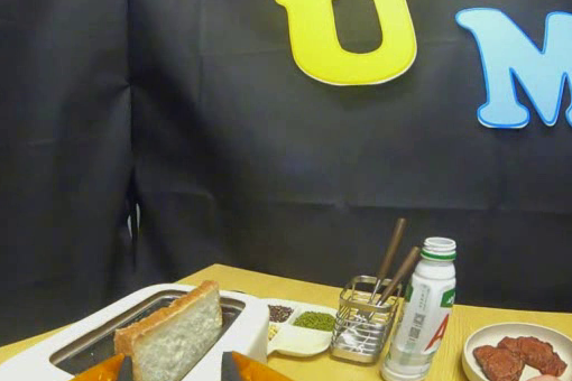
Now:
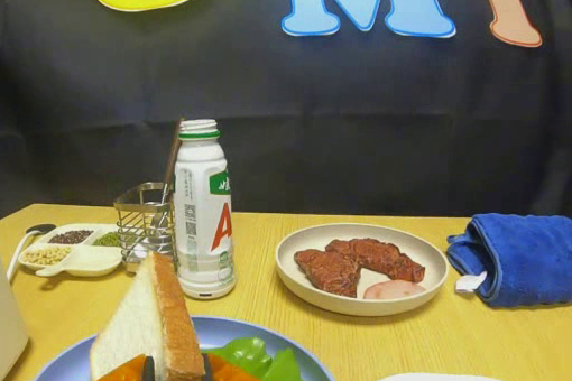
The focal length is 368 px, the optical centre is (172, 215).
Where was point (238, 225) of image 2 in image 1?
hidden
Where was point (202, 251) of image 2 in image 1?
[417, 350]
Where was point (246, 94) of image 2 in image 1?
[441, 185]
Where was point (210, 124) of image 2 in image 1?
[449, 246]
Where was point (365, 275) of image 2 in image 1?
[526, 370]
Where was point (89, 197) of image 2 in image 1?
[276, 267]
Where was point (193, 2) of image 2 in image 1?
[395, 82]
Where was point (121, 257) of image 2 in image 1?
[329, 341]
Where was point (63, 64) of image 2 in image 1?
[265, 130]
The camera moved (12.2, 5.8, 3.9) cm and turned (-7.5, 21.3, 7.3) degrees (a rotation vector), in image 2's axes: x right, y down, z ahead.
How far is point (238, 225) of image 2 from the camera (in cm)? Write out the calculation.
Same point in image 1: hidden, so can't triangulate
Estimated depth ≈ 63.4 cm
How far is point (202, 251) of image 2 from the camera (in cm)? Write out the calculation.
Same point in image 1: (417, 350)
Lens distortion: too large to triangulate
Estimated depth ≈ 37.5 cm
